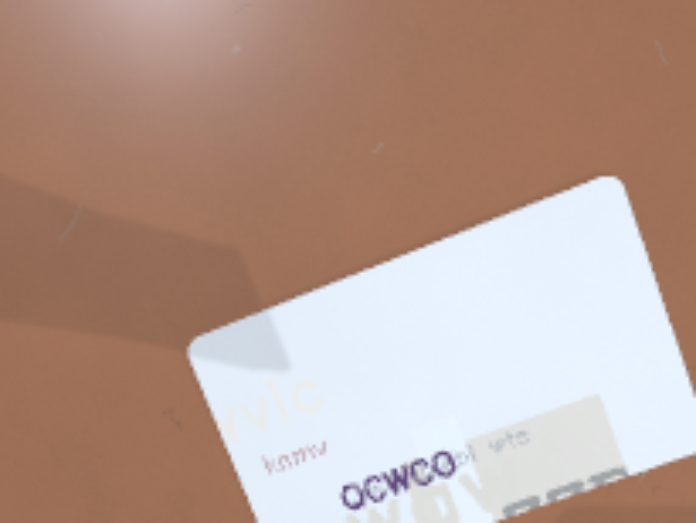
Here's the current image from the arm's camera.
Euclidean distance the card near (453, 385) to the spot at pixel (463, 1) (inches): 3
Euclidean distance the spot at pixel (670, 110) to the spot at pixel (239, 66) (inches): 3
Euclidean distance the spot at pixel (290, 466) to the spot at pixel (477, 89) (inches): 3
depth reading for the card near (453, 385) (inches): 6
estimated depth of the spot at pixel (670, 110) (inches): 6
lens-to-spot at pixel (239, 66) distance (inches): 7
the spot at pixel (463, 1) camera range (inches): 6
